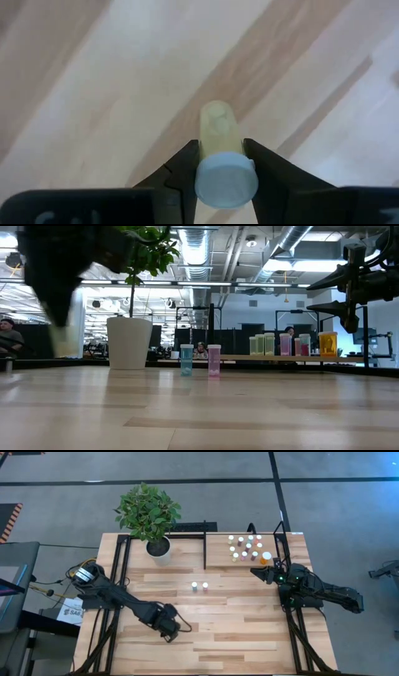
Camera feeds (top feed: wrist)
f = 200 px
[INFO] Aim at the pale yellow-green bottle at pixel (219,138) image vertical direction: up
